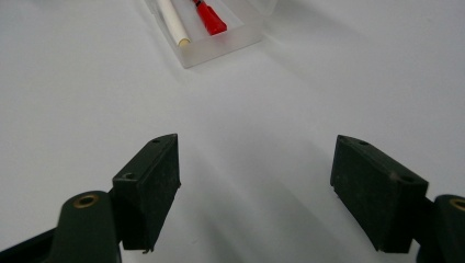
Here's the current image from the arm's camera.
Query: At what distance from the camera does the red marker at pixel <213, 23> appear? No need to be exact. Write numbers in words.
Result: one hundred ninety-two millimetres
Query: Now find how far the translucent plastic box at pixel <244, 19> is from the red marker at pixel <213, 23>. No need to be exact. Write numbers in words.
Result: thirty-one millimetres
